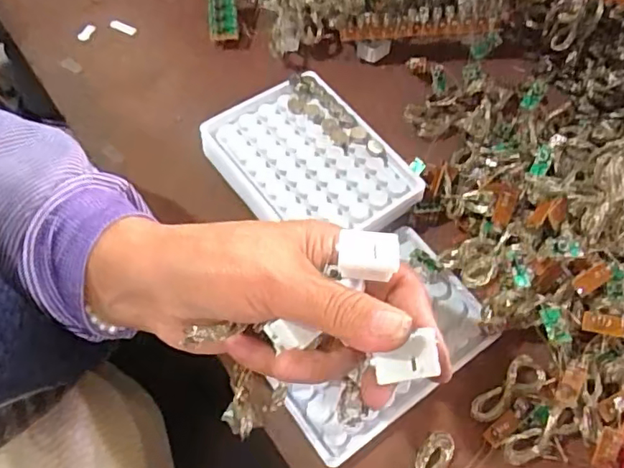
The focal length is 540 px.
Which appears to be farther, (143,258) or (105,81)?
(105,81)

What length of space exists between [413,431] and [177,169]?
0.822ft

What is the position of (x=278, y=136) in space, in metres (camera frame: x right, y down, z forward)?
(-0.022, -0.067, 0.383)

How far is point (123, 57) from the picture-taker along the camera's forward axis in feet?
1.531

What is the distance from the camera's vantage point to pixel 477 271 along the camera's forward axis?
30.9cm

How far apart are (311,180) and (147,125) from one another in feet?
0.475

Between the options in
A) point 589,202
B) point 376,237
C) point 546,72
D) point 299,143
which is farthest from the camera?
point 546,72

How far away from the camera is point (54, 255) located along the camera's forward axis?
0.267 m

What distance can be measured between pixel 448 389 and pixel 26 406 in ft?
0.736

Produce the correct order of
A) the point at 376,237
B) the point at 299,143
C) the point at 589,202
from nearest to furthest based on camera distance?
the point at 376,237 < the point at 589,202 < the point at 299,143

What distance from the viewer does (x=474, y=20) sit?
423 mm

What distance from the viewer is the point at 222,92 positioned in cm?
43.1

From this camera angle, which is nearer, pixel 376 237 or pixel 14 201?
pixel 376 237

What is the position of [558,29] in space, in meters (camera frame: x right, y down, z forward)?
(0.189, -0.157, 0.405)

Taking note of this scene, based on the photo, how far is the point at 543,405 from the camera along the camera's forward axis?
0.948 feet

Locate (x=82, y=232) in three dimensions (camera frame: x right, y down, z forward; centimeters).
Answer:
(-10.6, 0.0, 26.7)

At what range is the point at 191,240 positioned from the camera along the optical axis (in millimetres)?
248

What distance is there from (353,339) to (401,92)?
0.877ft

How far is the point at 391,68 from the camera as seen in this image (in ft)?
1.444

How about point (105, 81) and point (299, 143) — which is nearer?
point (299, 143)

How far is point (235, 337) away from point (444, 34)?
1.017 ft

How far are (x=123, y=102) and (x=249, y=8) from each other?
0.443 ft

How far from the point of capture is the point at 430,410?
0.304m
